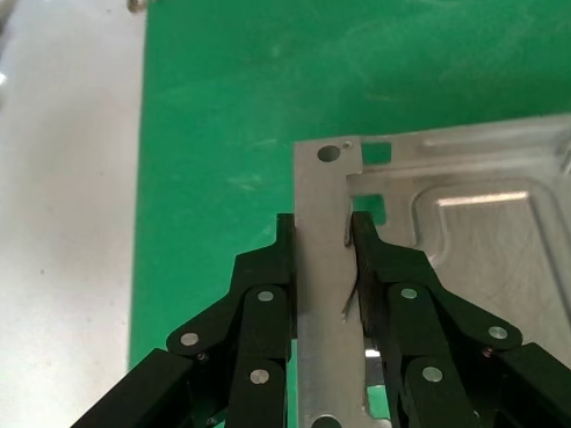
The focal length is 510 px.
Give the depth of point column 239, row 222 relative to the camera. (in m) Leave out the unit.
0.231
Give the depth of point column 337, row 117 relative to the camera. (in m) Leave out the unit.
0.227
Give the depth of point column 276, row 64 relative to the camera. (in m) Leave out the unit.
0.252
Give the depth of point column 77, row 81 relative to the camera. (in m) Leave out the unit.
0.503
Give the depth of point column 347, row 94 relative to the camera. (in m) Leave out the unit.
0.229
